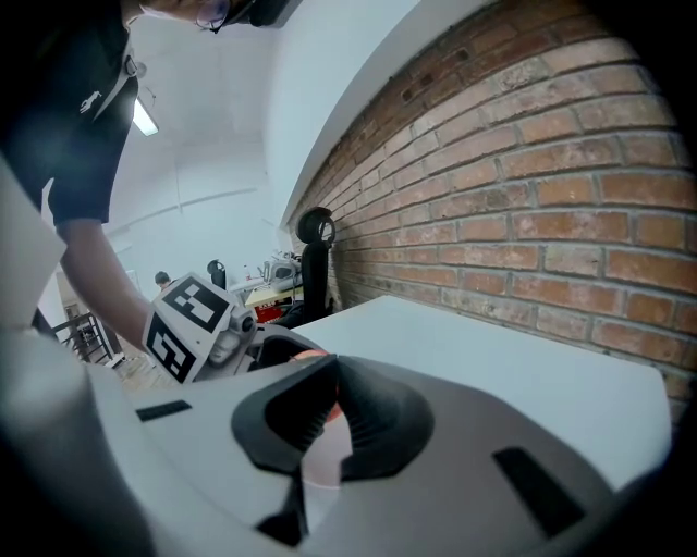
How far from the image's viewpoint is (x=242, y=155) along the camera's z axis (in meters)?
1.874

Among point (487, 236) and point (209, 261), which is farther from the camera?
point (209, 261)

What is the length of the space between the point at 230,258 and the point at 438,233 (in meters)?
2.352

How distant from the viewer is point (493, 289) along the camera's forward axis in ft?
0.945

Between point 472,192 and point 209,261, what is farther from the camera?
point 209,261

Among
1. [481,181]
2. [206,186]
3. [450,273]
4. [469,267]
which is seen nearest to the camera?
[481,181]

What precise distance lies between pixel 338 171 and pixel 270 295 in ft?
2.905

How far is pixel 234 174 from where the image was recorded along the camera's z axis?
6.102 feet

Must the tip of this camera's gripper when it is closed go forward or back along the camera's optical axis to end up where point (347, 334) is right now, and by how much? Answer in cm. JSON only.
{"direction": "forward", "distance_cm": 31.0}

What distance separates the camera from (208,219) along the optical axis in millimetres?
1745

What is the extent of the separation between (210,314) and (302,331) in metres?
0.363

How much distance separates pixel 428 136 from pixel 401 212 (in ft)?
0.740

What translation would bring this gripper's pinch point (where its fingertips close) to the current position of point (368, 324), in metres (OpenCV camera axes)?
(0.070, 0.079, 0.337)

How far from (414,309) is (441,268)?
0.484ft

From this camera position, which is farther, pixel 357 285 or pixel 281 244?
pixel 281 244

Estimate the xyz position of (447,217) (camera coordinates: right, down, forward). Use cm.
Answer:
(24.5, -14.5, 35.1)

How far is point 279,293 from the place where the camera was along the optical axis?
42.55 inches

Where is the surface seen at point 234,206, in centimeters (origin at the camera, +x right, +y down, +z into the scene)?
(-151.9, -96.9, 190.7)

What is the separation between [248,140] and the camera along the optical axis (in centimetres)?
188.7

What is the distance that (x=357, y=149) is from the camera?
1.812 feet

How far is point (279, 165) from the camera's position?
3.991 ft

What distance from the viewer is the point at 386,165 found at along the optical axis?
46.4cm

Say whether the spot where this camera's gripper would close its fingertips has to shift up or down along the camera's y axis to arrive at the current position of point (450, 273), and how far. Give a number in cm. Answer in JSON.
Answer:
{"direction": "up", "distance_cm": 6.2}

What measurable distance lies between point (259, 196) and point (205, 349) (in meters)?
2.579

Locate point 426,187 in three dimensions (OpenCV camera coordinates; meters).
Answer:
(0.208, -0.232, 0.373)

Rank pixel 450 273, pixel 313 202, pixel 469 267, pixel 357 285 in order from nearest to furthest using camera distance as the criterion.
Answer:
pixel 469 267, pixel 450 273, pixel 357 285, pixel 313 202

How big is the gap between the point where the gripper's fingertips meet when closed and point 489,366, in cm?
28.4
